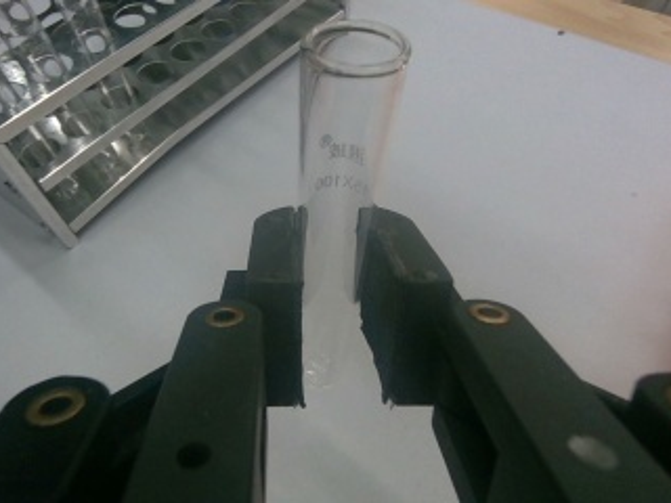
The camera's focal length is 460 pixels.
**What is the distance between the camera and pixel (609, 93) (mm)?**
Around 284mm.

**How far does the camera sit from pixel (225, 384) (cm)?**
I'd say 5.9cm.

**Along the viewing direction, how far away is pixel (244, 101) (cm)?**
Close to 27.6cm.

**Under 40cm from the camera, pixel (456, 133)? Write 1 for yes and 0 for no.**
1

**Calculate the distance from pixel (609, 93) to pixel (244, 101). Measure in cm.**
Just about 21.8cm.

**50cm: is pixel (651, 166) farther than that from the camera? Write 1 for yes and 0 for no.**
0

